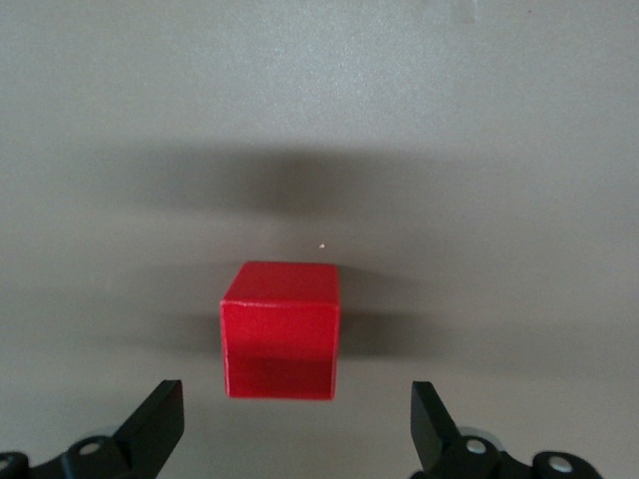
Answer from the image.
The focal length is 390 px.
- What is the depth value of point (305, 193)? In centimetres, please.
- 18.9 cm
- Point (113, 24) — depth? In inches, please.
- 6.5 in
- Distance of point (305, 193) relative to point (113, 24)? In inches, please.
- 4.3 in
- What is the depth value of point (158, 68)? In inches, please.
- 6.7 in
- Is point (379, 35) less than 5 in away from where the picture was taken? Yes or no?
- no
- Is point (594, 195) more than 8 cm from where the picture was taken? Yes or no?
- yes
